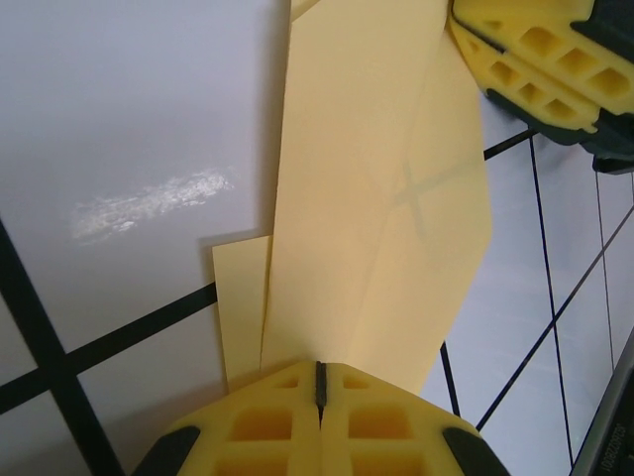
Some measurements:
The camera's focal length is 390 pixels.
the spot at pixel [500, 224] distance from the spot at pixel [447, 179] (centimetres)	4.7
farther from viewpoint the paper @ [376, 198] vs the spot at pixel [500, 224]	spot at pixel [500, 224]
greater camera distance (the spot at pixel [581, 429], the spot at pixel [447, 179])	spot at pixel [581, 429]
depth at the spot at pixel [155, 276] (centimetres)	7.2
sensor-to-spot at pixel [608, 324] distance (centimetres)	28.3
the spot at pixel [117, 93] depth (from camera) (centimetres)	6.7
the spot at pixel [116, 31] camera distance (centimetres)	6.7
